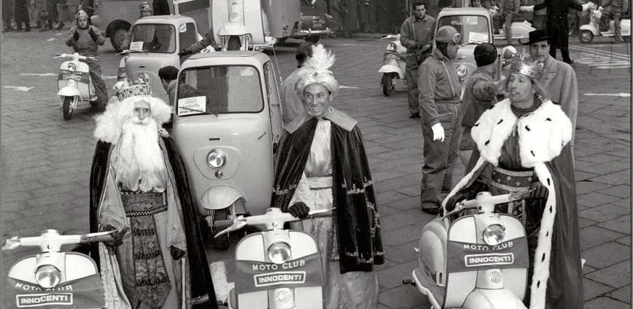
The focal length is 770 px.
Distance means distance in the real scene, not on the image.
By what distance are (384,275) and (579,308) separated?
4.96 ft

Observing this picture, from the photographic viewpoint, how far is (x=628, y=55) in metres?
15.5

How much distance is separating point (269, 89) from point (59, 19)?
1932cm

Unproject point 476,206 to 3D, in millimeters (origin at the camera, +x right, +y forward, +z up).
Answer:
(804, 3895, -260)

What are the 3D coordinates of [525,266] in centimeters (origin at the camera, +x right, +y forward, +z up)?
(102, 380, -55)

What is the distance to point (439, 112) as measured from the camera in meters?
6.69

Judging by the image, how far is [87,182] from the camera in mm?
8031

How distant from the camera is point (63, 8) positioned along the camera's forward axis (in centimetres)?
2414

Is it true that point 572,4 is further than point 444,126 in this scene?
Yes

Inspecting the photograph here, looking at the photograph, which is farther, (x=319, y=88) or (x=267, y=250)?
(x=319, y=88)

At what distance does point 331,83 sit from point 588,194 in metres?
3.75

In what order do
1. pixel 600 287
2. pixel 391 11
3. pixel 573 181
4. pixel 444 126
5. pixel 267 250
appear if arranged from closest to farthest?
pixel 267 250 → pixel 573 181 → pixel 600 287 → pixel 444 126 → pixel 391 11

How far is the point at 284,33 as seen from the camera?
16.3m

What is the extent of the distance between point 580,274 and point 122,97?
277 centimetres

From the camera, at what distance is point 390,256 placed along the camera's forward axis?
5766 mm

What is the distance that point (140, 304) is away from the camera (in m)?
4.53

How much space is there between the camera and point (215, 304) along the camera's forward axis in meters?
4.65

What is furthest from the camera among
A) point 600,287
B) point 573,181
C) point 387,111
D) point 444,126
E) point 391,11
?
point 391,11

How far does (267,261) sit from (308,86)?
1.13 metres

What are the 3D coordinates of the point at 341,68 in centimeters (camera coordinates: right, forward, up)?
(50, 1561, 173)

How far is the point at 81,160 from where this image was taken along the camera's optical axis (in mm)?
8914

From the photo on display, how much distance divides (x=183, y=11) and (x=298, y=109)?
26.1 ft
